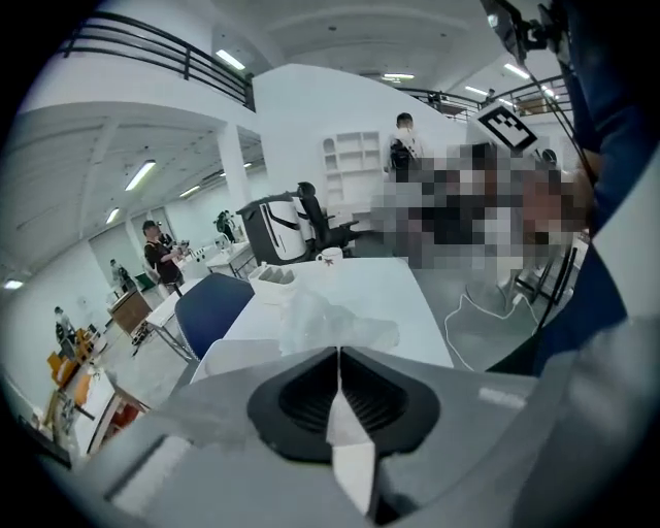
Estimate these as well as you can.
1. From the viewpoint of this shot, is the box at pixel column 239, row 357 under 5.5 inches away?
nope
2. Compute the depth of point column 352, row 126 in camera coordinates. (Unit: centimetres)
~196.4 centimetres
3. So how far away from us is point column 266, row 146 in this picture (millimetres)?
~2266 millimetres
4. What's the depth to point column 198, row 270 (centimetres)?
~301.9 centimetres
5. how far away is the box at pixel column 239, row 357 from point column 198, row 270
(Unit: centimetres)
~406.0 centimetres
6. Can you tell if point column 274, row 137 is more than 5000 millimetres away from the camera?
nope
